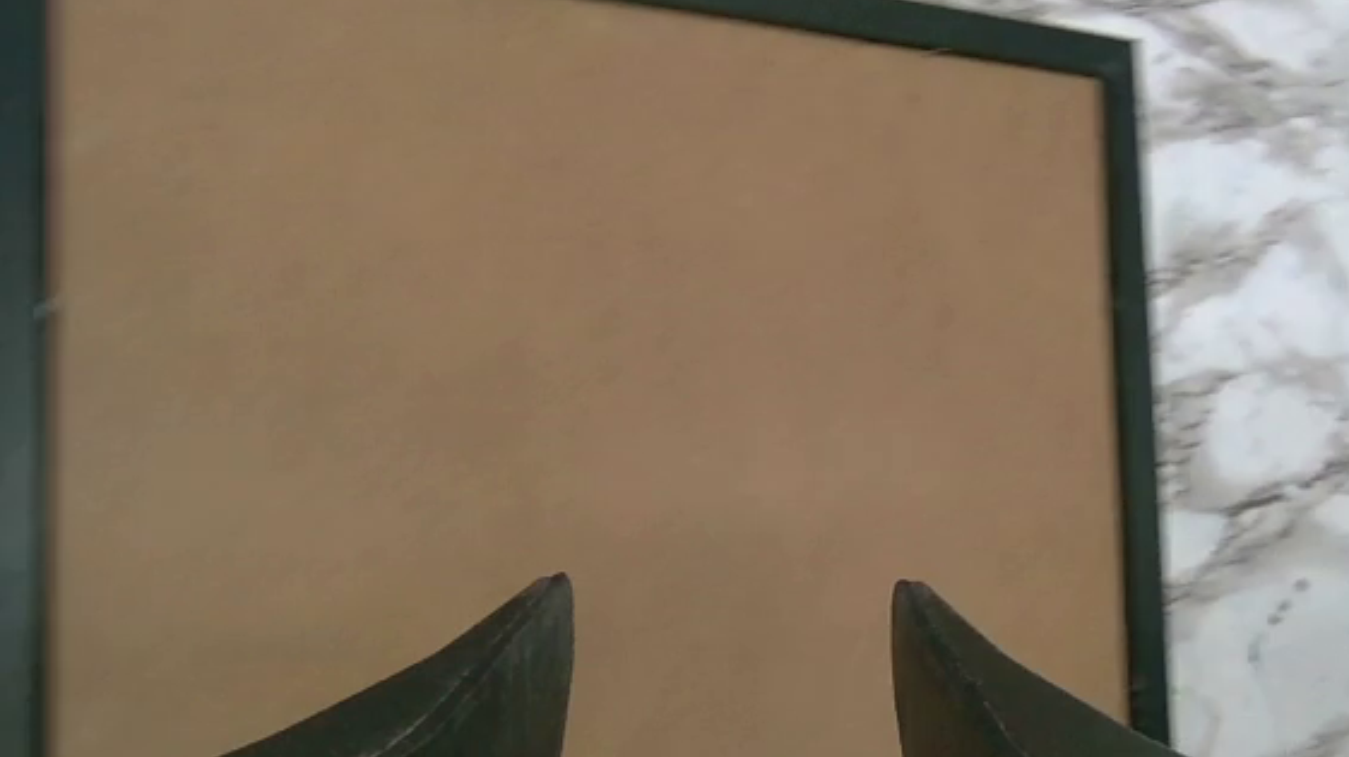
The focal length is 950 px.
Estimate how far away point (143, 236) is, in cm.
23.0
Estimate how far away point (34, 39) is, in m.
0.22
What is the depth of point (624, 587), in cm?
26.5
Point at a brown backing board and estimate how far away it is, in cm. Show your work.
Location: (470, 289)
Edges: (54, 481), (1116, 481)
Apparent span = 1116 - 54 = 1062 px
Physical span ≈ 30.6 cm
Distance from the camera = focal length * physical span / apparent span = 950 * 30.6 / 1062 = 27.4 cm
